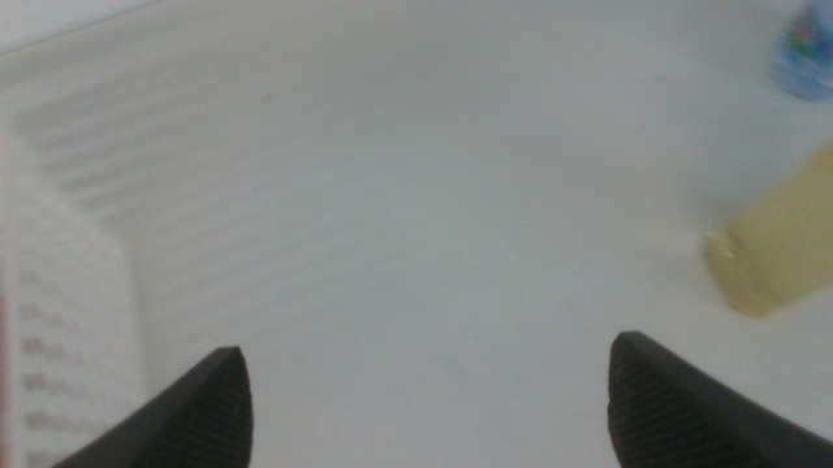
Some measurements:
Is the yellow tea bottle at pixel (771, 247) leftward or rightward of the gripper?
Right
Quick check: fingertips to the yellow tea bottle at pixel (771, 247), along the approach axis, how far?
Approximately 0.212 meters
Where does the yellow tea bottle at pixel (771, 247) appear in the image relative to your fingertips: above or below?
Above
